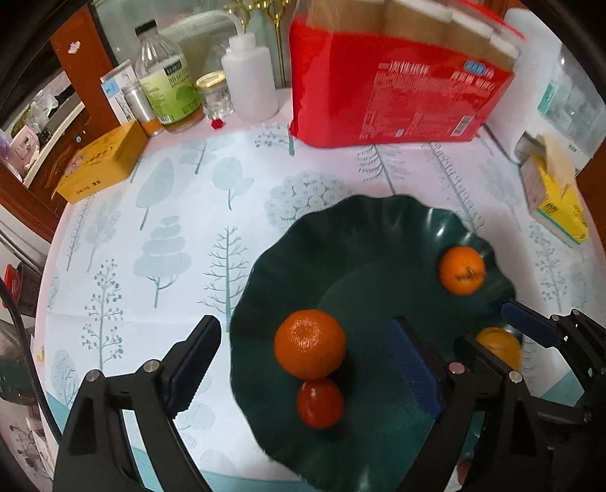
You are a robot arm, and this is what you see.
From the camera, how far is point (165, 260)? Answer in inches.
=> It's 8.0 in away.
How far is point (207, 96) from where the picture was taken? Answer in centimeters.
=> Roughly 25.9 cm from the viewpoint.
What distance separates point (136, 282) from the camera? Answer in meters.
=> Point (136, 282) sits about 0.195 m away.
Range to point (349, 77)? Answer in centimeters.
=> That's 15.1 cm.
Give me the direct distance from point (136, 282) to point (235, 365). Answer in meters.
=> I get 0.145 m.
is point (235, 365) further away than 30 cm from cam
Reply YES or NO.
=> NO
